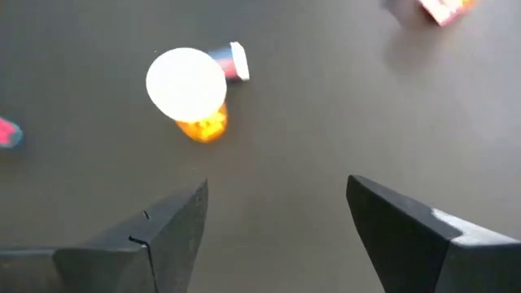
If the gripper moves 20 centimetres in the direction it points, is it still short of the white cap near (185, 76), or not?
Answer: no
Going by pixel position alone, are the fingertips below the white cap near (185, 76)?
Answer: Yes.
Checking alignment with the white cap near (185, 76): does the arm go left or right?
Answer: The answer is left.
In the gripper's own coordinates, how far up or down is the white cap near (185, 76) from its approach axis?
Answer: The gripper should go 3.9 centimetres up.
